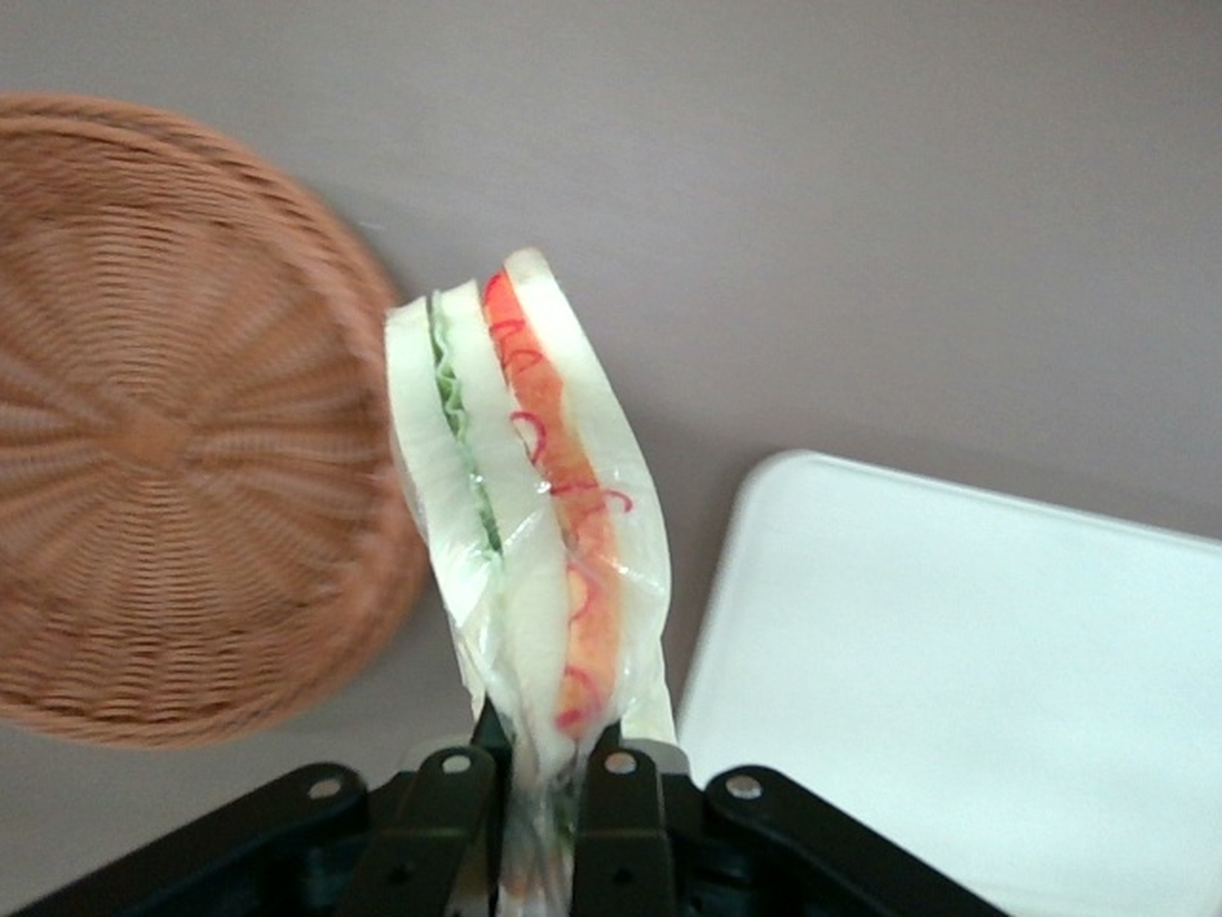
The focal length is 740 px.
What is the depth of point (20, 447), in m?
0.36
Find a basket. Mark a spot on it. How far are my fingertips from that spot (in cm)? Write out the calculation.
Where the fingertips would meet: pixel (561, 705), depth ≈ 16.3 cm
Basket: pixel (214, 553), depth ≈ 38.0 cm
Forward = object depth - fingertip depth = 38.0 - 16.3 = 21.7 cm
Right of the fingertips ≈ -19.5 cm
Down from the fingertips ≈ -0.9 cm
Straight-line distance = sqrt(forward^2 + right^2 + down^2) = sqrt(21.7^2 + (-19.5)^2 + (-0.9)^2) = 29.2 cm
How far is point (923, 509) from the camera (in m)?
0.41
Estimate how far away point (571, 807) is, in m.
0.12
